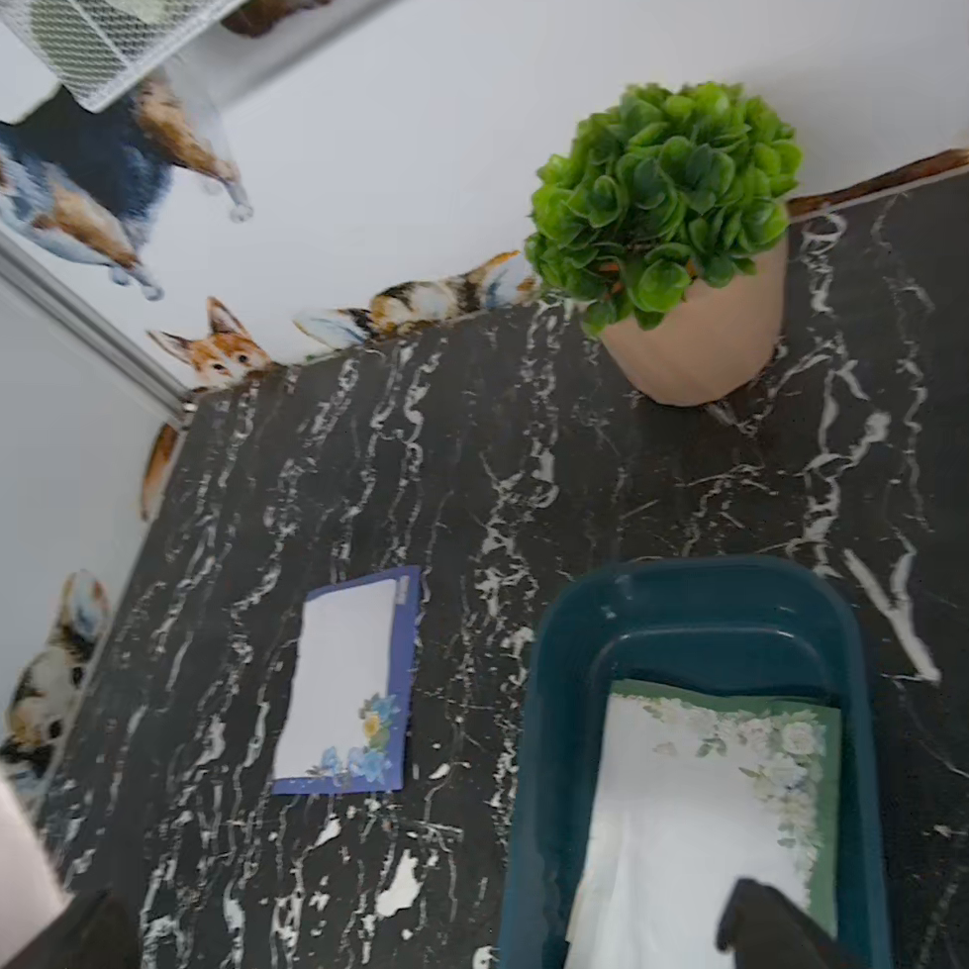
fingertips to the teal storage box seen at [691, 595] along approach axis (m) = 0.27
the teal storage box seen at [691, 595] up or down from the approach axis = down
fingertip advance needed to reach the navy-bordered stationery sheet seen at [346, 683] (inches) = 14
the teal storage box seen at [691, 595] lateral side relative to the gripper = right
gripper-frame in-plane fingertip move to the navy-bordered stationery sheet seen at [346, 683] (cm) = left 7, down 25
